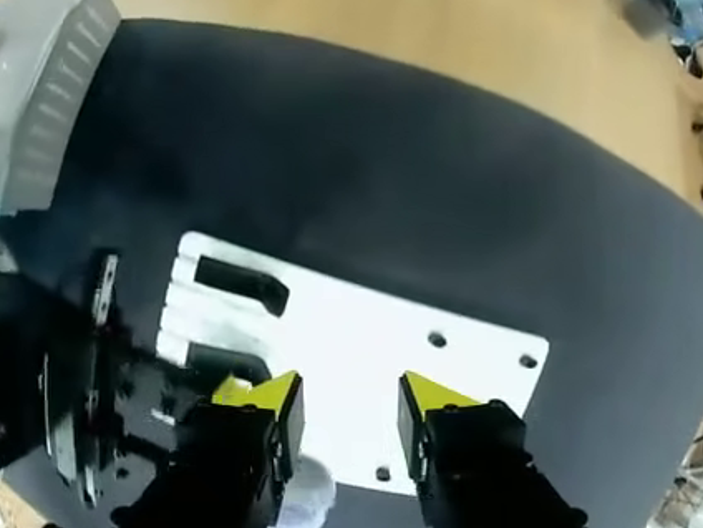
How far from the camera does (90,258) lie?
0.24 metres

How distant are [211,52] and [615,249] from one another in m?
0.40

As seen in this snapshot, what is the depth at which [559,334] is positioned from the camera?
254mm

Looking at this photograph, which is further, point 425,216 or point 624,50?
point 624,50

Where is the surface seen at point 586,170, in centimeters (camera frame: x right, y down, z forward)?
(20.7, -8.1, 25.3)

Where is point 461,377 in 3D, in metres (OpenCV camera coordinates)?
(0.082, 0.086, 0.246)

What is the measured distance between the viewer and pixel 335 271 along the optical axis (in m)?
0.25

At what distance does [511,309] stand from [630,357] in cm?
16.3

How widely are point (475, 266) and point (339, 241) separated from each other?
10.2cm

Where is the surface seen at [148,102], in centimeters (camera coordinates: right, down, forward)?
(-17.7, -13.8, 24.4)

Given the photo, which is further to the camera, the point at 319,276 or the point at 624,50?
the point at 624,50

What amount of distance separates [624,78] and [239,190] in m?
1.66

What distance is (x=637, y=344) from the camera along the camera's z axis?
25.8cm

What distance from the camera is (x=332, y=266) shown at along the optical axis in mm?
249

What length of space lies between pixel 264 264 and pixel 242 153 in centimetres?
8.6

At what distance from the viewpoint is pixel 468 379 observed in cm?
24.6

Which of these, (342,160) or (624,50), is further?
(624,50)

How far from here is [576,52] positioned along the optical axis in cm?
101.3

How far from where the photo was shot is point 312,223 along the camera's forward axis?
24.9cm

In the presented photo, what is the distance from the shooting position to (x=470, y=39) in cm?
101.4

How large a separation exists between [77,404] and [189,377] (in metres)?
0.06
